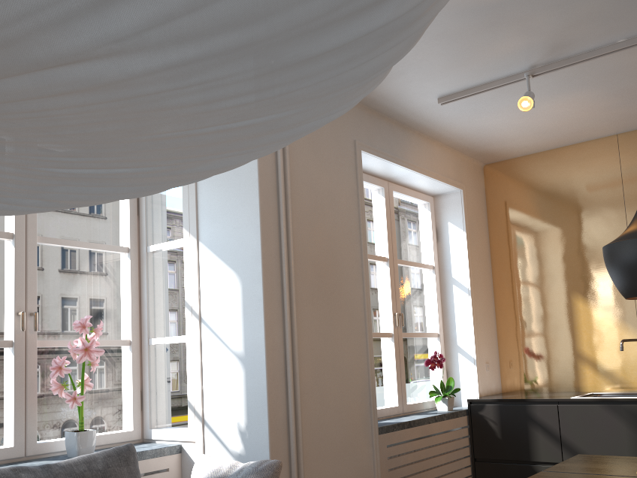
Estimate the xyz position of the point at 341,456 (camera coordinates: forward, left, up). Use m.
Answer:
(3.53, -0.12, -1.18)

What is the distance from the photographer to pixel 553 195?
5.30m

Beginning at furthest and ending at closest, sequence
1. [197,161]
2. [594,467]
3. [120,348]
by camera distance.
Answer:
1. [120,348]
2. [594,467]
3. [197,161]

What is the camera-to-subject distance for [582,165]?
5195 mm

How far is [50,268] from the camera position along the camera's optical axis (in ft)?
163

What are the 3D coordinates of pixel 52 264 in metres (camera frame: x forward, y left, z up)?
(49.77, 20.05, -1.90)

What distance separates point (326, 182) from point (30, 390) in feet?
6.25

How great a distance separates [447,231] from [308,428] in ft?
8.04

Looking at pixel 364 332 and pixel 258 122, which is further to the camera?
pixel 364 332

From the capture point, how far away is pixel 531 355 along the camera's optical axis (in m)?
5.24

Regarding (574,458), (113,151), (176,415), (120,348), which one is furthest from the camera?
(176,415)

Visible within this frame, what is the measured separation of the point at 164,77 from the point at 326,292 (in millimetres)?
3110

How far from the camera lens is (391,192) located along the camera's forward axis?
15.9 feet

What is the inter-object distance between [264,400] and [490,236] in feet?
10.1

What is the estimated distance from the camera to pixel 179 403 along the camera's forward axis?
177ft

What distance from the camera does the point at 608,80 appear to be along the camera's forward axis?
405cm

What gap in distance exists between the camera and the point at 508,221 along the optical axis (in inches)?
217

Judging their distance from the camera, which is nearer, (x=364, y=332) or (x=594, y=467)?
(x=594, y=467)

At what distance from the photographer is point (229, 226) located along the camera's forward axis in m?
3.43

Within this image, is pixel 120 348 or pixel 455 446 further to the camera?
pixel 120 348

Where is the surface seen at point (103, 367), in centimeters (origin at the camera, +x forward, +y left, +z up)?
(4931, 1623, -971)

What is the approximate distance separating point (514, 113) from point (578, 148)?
1.02 m

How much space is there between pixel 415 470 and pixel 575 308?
6.27ft
